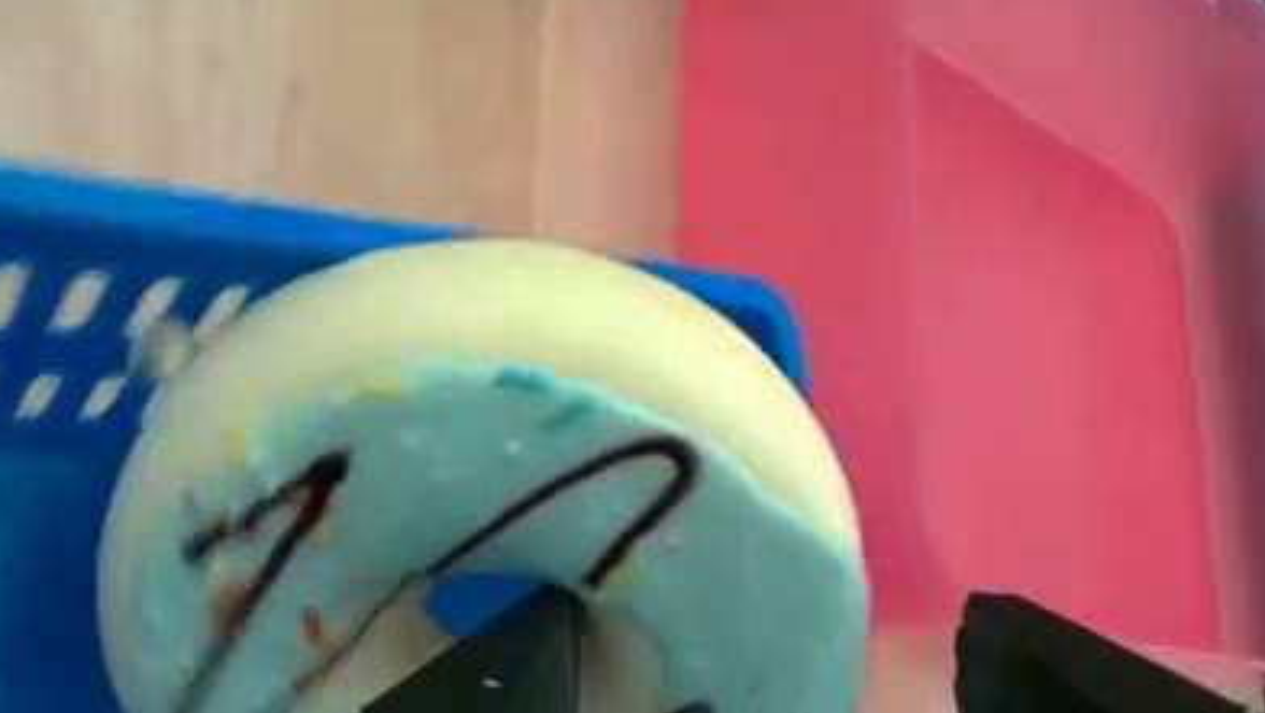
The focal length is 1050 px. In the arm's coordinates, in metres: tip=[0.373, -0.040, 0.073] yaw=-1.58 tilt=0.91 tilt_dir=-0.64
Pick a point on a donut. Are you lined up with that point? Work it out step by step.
Donut: at (485, 559)
Going straight down, the gripper lands at: (765, 625)
Gap right in the image ≈ -0.029 m
Gap up in the image ≈ 0.004 m
Image right, in the arm's axes = (cos(yaw), sin(yaw)) = (cos(-1.58), sin(-1.58)) = (-0.009, -1.000)
Image up, in the arm's axes = (-sin(yaw), cos(yaw)) = (1.000, -0.009)
Move = gap right × image right + gap up × image up = -0.029 × (-0.009, -1.000) + 0.004 × (1.000, -0.009) = (0.004, 0.029) m
New position = tip + move = (0.373, -0.040) + (0.004, 0.029) = (0.377, -0.011) m
Distance to move = √(0.004² + 0.029²) = 0.029 m
Lined up (within 0.02 m)? 0.029 ≥ 0.02, so no
